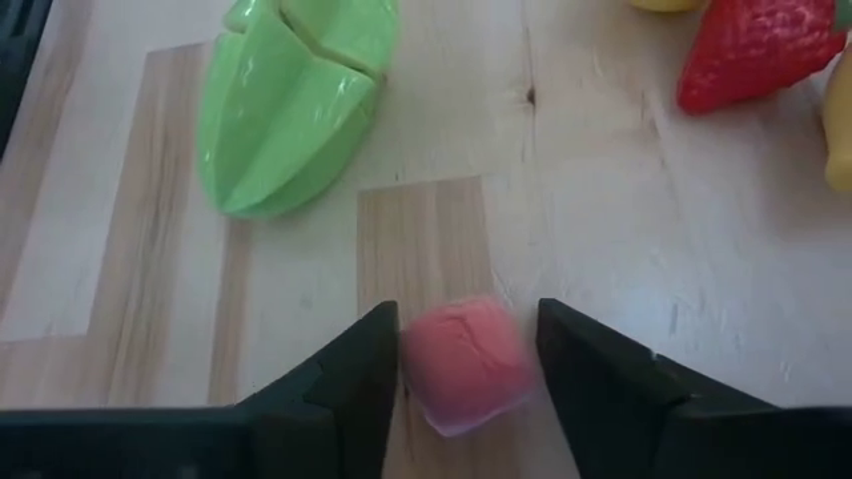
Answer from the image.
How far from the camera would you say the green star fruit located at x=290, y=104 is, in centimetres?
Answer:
About 11.1 centimetres.
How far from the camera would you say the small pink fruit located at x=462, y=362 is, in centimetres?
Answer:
About 9.1 centimetres.
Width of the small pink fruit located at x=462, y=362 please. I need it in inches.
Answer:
About 1.1 inches.
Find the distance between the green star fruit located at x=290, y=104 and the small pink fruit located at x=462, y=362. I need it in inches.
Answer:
About 3.0 inches.
